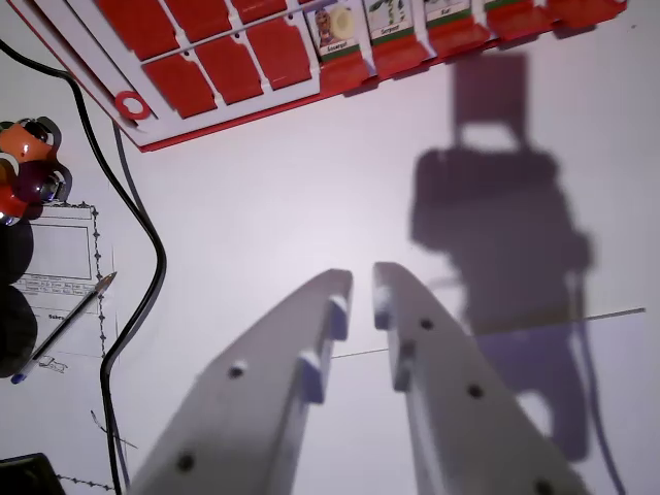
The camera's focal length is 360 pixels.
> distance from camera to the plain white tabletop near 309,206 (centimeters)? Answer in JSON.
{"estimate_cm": 24.3}
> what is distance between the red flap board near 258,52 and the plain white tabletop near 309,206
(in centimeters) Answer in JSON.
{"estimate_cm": 9.7}
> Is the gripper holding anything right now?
No, nothing between its fingers.
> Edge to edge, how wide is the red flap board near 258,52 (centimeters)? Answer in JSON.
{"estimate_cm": 2.7}
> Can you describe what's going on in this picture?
A pale gripper with its two fingers close together points over a white surface, and a shadow falls to the right. A red and white board with flaps and small picture cards is at the top. On the left are a black cable, some shiny colourful round objects, a printed sheet and a pencil or pen.
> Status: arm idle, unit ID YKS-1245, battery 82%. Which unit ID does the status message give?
YKS-1245
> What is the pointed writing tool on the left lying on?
A printed paper sheet.
